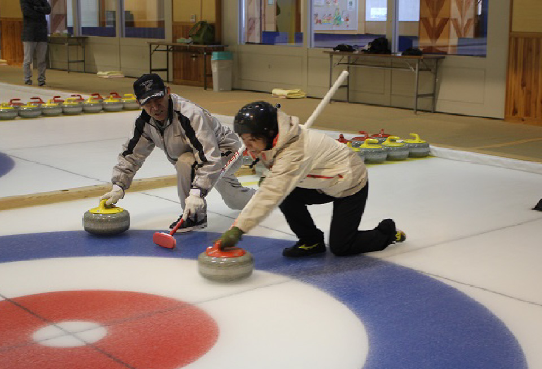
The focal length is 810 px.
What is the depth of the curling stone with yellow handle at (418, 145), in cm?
828.9
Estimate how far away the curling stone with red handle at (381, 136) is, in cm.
851.6
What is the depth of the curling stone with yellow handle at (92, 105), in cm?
1178.9
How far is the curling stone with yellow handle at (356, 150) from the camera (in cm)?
789.5
